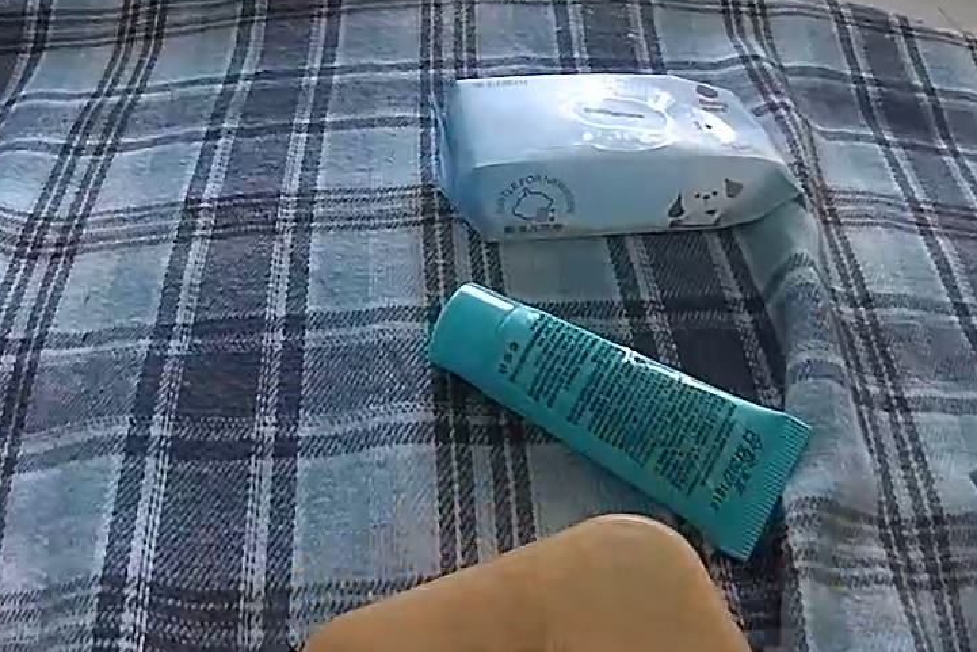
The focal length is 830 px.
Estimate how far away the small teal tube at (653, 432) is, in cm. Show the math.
True span ≈ 7.0 cm
Endpoints: (435, 326), (780, 494)
Span in pixels = √((780 − 435)² + (494 − 326)²) = 384 px
Depth = focal length × true span ÷ span in pixels = 830 × 7.0 ÷ 384 = 15.1 cm
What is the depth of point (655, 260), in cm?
18.8
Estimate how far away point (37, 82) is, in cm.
21.3
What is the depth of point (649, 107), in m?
0.188
